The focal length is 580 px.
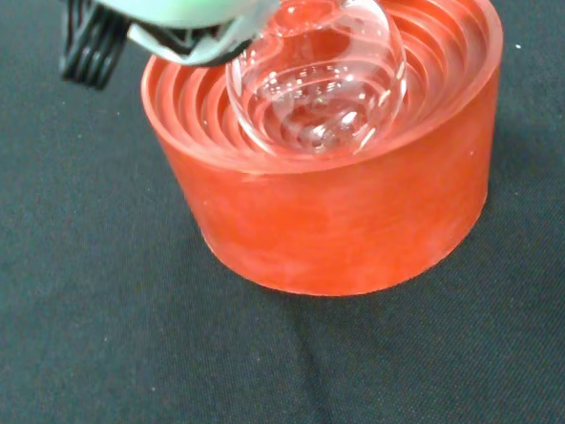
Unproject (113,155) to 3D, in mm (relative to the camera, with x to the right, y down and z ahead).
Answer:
(-64, -22, 223)

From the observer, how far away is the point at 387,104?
151 mm

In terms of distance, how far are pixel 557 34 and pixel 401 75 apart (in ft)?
0.340

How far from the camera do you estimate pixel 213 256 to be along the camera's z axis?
0.179 metres

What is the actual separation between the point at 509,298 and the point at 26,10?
0.297 m

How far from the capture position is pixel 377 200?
13.4 centimetres

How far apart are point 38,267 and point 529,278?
14.7 cm

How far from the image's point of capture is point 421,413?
135mm

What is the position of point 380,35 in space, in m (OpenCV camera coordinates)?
(0.025, -0.045, 0.150)

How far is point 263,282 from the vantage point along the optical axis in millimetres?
165

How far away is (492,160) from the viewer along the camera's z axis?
0.184 metres

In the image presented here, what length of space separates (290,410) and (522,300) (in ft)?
0.213

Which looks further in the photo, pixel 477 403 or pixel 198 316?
pixel 198 316

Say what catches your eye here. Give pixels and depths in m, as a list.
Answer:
- stand (356, 219): 0.137 m

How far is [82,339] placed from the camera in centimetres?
16.7

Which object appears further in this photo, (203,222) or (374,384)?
(203,222)

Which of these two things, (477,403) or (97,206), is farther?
(97,206)

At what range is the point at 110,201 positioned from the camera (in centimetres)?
20.5
